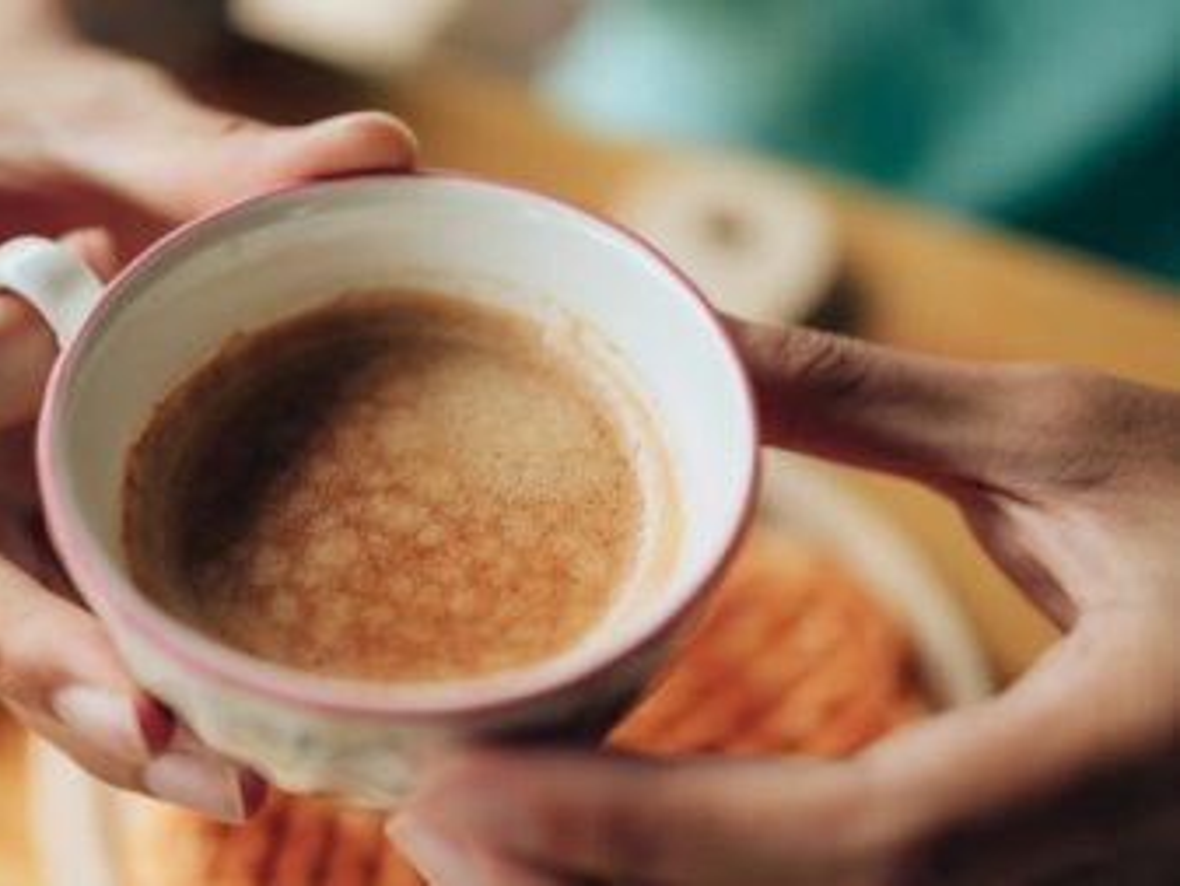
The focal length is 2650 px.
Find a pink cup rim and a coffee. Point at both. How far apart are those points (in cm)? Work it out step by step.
Pink cup rim: at (323, 688), depth ≈ 30.2 cm
Coffee: at (397, 488), depth ≈ 35.5 cm
Gap in the image plane ≈ 2.3 cm
Depth gap = 35.5 - 30.2 = 5.3 cm
Straight-line distance = √(gap in the image plane² + depth gap²) = √(2.3² + 5.3²) = 5.8 cm
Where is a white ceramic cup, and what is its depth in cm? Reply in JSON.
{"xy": [292, 281], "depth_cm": 36.0}
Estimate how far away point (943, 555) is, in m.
0.456
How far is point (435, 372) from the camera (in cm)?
37.6
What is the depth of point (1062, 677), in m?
0.337
